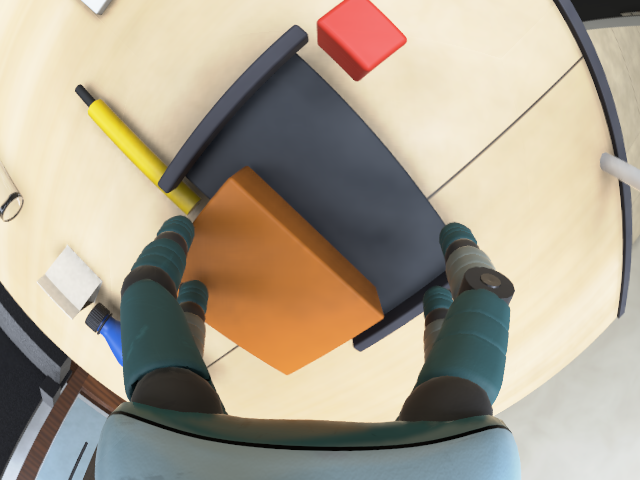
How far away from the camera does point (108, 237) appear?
0.194 metres

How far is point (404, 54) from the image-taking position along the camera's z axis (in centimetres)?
13.6

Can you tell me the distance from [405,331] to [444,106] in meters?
0.197

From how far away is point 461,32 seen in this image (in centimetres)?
12.5

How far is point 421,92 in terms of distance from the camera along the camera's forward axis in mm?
147

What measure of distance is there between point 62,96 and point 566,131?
44.0 centimetres

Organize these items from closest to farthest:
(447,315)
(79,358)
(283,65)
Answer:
(447,315), (283,65), (79,358)

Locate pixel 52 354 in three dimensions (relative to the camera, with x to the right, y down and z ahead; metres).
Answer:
(-1.179, 0.505, 0.678)

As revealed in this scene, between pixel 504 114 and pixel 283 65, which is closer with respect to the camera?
pixel 283 65

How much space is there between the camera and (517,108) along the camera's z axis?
0.477 feet

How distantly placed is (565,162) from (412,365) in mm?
259

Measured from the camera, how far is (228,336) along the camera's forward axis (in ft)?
0.542

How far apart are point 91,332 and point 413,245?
40.4 cm

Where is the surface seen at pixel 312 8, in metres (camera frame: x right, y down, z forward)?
(-0.005, -0.144, 0.123)

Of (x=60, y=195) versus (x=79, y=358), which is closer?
(x=60, y=195)

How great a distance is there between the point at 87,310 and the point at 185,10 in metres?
0.338

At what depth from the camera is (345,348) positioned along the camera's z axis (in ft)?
0.810

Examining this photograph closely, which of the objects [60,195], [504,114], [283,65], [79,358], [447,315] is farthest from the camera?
[79,358]

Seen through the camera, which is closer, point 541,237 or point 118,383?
point 541,237

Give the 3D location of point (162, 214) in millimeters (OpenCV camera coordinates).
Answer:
(-123, -20, 185)

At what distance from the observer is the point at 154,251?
81 millimetres

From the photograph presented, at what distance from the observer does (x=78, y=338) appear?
0.882 feet

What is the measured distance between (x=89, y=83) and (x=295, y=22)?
171mm
